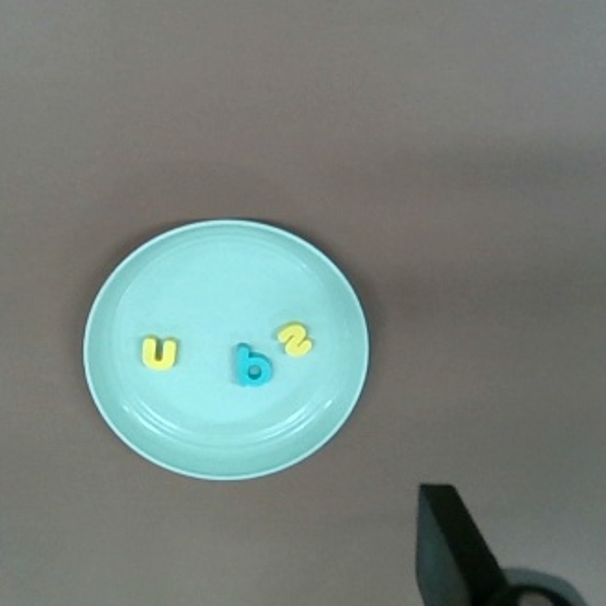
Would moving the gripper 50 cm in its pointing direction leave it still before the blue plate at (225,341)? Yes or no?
No.
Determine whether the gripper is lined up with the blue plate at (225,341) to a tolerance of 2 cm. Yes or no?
No.
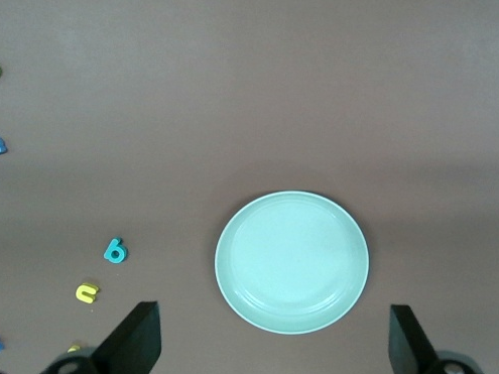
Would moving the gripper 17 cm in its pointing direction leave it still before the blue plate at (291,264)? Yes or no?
Yes.
